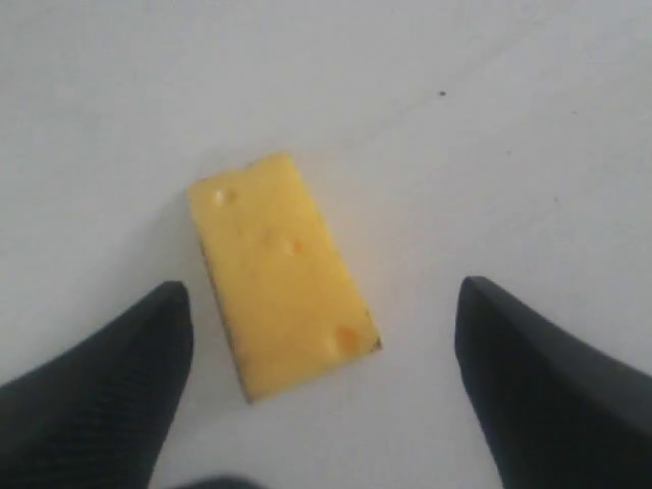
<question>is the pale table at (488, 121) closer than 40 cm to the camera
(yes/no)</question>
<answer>Yes.</answer>
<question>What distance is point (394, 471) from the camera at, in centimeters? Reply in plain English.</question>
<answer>From where the picture was taken, point (394, 471) is about 16.5 cm away.</answer>
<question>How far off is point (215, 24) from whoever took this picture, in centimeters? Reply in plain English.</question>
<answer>The depth at point (215, 24) is 16.1 cm.</answer>
